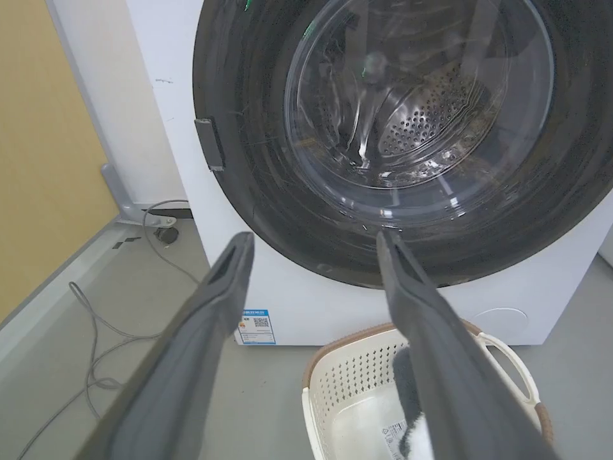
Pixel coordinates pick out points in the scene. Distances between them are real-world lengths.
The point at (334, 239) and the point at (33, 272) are 80 cm apart.
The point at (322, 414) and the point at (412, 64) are 53 cm apart.
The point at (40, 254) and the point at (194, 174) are 66 cm apart.
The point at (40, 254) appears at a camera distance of 80 cm.
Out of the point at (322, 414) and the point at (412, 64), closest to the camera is the point at (412, 64).
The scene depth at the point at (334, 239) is 44 cm.
